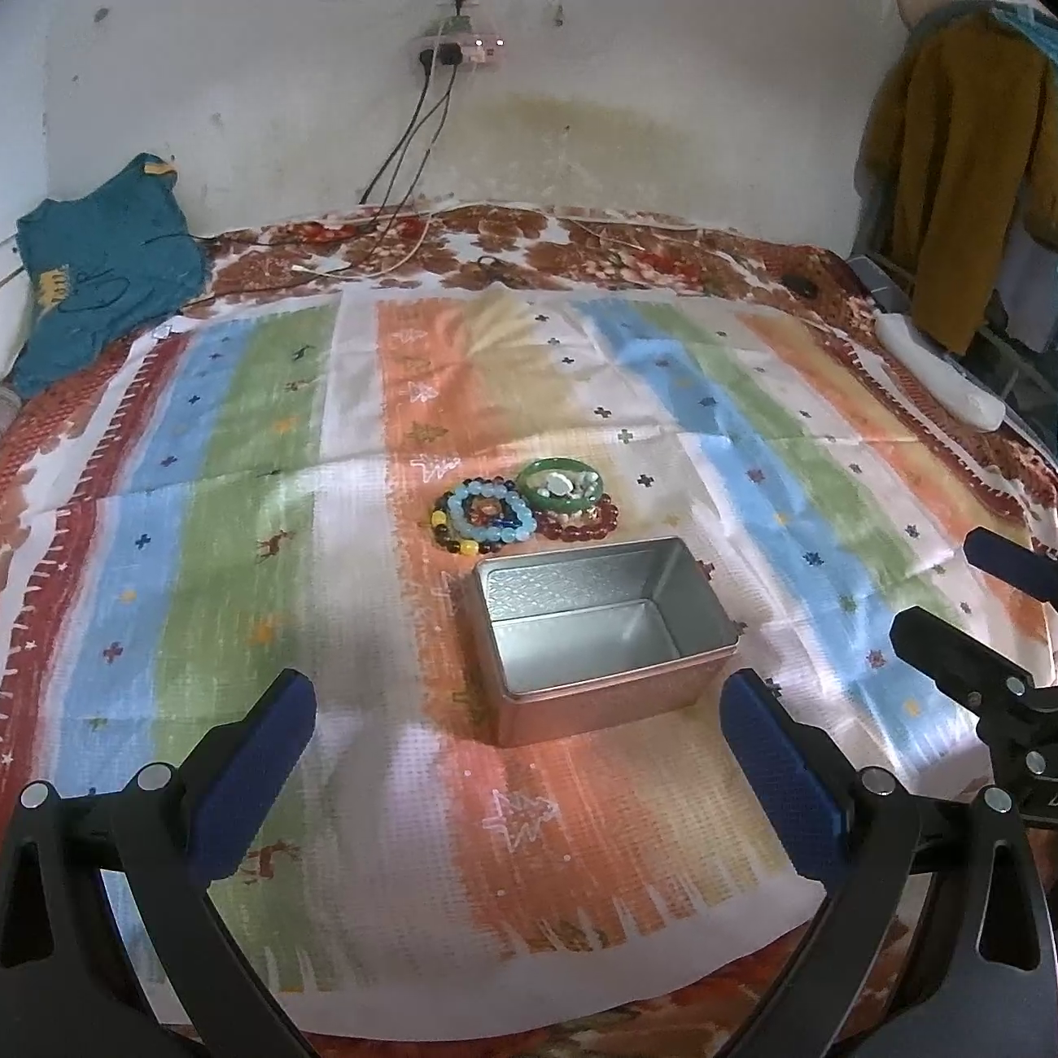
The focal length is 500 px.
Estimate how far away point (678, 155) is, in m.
0.86
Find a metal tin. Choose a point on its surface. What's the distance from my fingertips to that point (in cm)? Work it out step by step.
Where the fingertips would meet: at (515, 667), depth ≈ 13.1 cm
Metal tin: at (596, 637), depth ≈ 32.9 cm
Forward = object depth - fingertip depth = 32.9 - 13.1 = 19.8 cm
Right of the fingertips ≈ 5.4 cm
Down from the fingertips ≈ 3.2 cm
Distance = √(forward² + right² + down²) = √(19.8² + 5.4² + 3.2²) = 20.8 cm
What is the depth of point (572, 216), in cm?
92.5
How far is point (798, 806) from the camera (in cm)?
6.8
